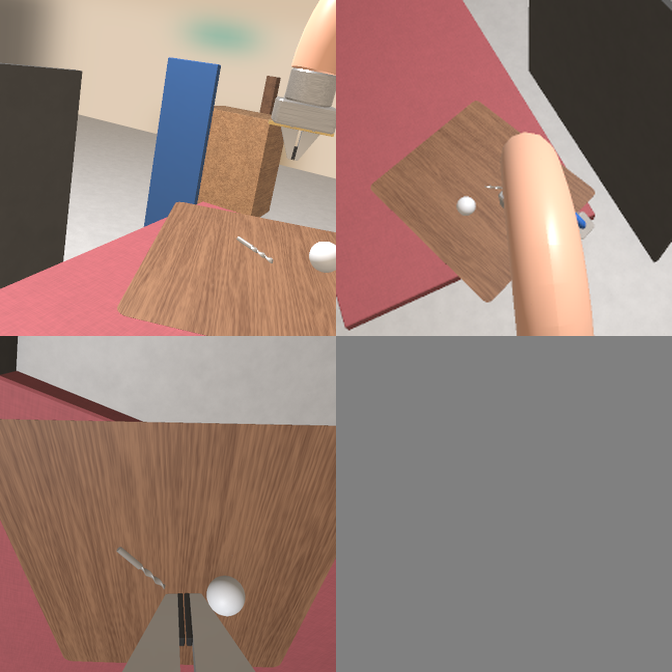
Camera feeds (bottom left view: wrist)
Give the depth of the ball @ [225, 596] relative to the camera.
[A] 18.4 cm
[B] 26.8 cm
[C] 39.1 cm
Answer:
B
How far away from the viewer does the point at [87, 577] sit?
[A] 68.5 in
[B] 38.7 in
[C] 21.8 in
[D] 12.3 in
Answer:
D
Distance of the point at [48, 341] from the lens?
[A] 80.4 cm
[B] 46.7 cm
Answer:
A
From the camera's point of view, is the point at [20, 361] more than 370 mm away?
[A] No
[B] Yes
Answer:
B
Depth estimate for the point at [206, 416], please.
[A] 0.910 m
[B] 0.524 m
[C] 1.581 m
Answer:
A
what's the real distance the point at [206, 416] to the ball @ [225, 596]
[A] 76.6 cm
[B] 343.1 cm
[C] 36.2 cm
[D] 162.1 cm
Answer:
A
